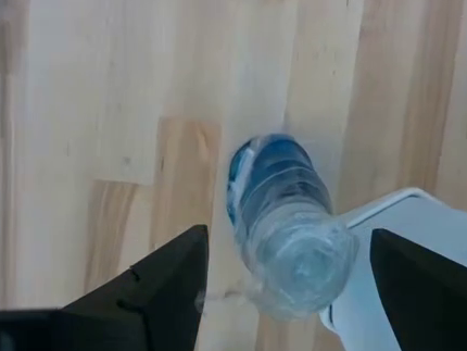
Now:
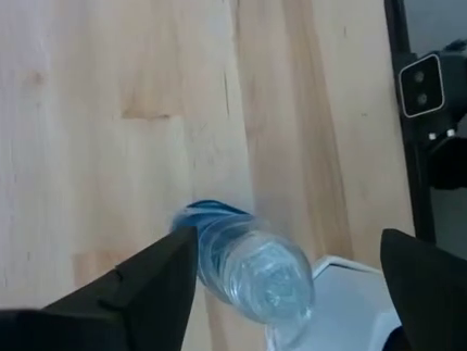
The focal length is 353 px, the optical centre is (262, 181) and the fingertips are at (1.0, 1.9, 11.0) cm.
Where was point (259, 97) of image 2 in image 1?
out of view
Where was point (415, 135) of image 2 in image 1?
out of view
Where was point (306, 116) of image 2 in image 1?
[431, 31]
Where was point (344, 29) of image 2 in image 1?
out of view
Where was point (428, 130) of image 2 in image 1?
out of view
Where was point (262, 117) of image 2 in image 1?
[382, 20]
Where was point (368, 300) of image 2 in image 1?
out of view
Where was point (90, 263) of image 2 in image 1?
[175, 130]
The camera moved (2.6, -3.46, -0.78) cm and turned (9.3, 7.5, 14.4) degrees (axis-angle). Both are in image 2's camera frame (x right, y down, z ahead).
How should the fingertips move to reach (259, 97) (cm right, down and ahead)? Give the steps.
In image 1: out of view, so can't triangulate
Estimated depth ≈ 28.1 cm
Right of the camera = (x - centre x) · depth / focal length = (259 - 262) · 28.1 / 353 = -0.2 cm
Down from the camera = (y - centre y) · depth / focal length = (97 - 181) · 28.1 / 353 = -6.7 cm
Offset = (right, down, depth) - fingertips = (-0.2, -6.7, 28.1) - (1.0, 1.9, 11.0) = (-1.2, -8.6, 17.1) cm
Would closing now pinch that exact spot? no
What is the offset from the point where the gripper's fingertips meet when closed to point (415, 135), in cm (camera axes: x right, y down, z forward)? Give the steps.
In image 1: out of view, so can't triangulate
Estimated depth ≈ 30.3 cm
Right of the camera = (x - centre x) · depth / focal length = (415 - 262) · 30.3 / 353 = 13.1 cm
Down from the camera = (y - centre y) · depth / focal length = (135 - 181) · 30.3 / 353 = -3.9 cm
Offset = (right, down, depth) - fingertips = (13.1, -3.9, 30.3) - (1.0, 1.9, 11.0) = (12.1, -5.8, 19.3) cm
Would closing now pinch that exact spot? no
